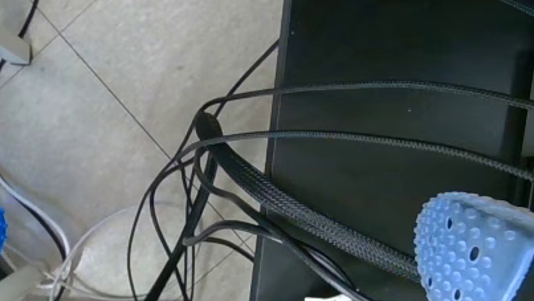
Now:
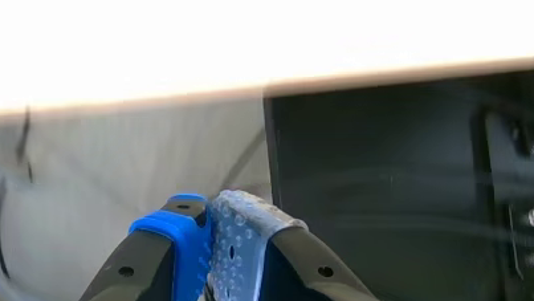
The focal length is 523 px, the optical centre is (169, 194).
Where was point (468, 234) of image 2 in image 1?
[481, 184]
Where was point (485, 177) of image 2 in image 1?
[517, 123]
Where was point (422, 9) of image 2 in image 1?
out of view
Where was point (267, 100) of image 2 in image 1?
out of view
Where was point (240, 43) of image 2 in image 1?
out of view
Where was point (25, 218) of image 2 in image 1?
[17, 102]
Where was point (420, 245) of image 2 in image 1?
[424, 187]
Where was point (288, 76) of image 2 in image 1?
out of view
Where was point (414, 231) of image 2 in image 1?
[421, 169]
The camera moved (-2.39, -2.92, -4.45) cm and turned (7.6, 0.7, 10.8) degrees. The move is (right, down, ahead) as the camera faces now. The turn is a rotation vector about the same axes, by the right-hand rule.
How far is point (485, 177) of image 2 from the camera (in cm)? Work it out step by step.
In image 1: (517, 123)
Lens distortion: small
With the camera's turn undone = (517, 123) rotated by (-7.6, -0.7, -10.8) degrees = (490, 131)
Disparity in y = 131 - 177 = -46 px
Pixels from centre = 131 - 194 = -63 px
Depth = (focal length * move down - pixels from centre * move ahead) / disparity = (523 * (-2.92) - (-63) * (-4.45)) / (-46) = (-1527.16 - 280.35) / (-46) = -1807.51 / (-46) = 39.3 cm
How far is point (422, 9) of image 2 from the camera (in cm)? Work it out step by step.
In image 1: out of view, so can't triangulate
Estimated depth ~ 17.3 cm
